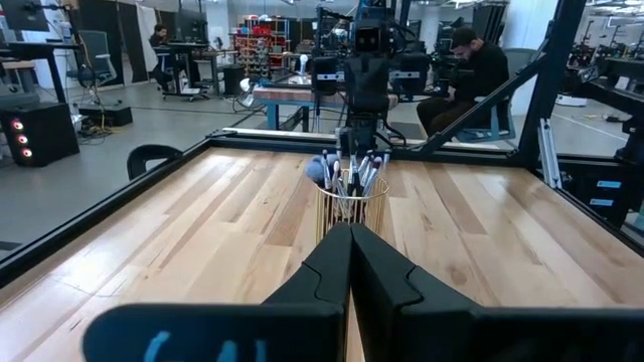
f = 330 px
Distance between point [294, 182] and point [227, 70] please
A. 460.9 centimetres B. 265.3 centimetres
A.
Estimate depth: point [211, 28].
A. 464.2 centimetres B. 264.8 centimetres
A.
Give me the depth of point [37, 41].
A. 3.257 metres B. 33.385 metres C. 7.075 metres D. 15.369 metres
A.
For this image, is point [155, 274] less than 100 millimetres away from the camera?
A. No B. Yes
A.
